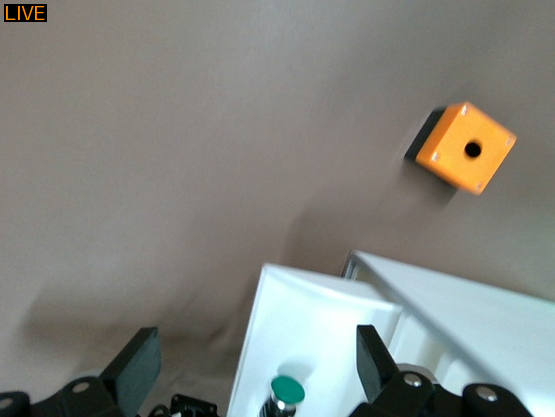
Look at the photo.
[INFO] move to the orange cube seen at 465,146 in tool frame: Right by 8.9in; up by 4.1in; forward by 9.0in.
